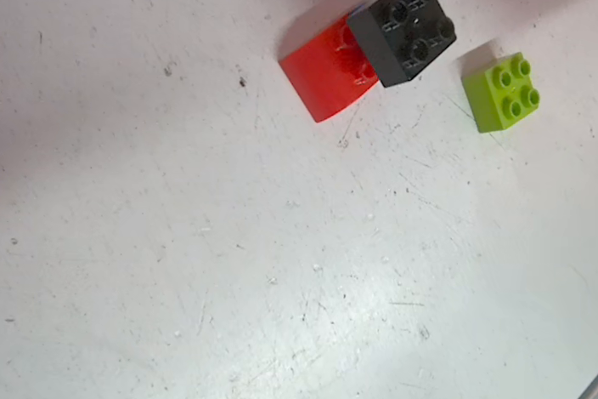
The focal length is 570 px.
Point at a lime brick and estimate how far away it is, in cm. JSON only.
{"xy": [502, 95], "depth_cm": 30.7}
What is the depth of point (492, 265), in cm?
31.9
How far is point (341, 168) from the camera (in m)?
0.269
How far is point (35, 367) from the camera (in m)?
0.197
